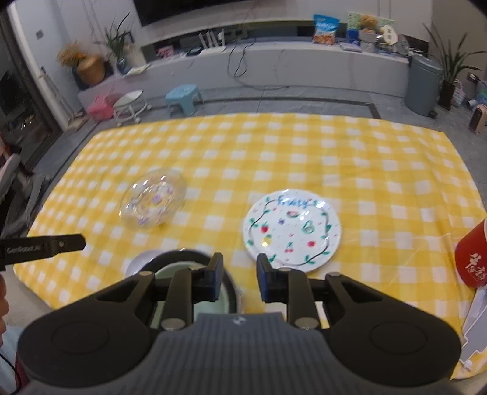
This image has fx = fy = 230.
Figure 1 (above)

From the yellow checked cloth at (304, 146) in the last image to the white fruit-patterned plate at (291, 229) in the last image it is 0.21 m.
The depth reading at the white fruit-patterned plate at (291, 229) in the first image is 0.34 m.
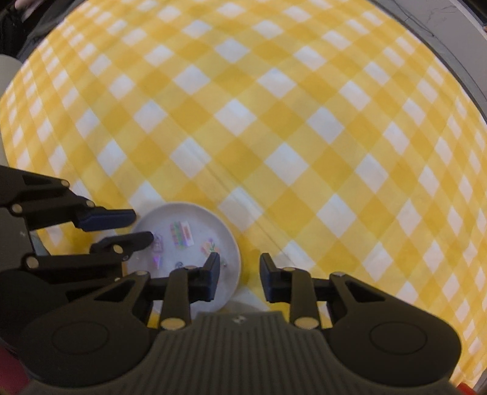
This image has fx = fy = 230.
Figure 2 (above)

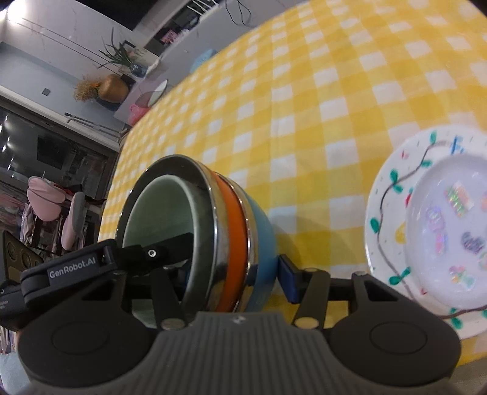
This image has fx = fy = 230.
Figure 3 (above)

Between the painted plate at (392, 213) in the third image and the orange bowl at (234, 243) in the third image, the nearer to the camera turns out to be the orange bowl.
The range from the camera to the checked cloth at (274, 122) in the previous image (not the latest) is 0.19 m.
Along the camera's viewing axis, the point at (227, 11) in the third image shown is 1.13 m out.
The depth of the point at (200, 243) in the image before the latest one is 0.18 m.
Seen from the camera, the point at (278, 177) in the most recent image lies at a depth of 0.24 m.
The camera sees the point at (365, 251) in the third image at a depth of 0.14 m.
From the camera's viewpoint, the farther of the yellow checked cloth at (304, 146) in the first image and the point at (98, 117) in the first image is the point at (98, 117) in the first image.
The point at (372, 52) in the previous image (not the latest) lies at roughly 0.20 m from the camera.
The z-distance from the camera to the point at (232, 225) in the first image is 0.37 m.
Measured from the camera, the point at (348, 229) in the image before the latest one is 0.19 m away.
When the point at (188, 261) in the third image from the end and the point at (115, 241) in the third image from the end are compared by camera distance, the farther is the point at (115, 241) in the third image from the end.
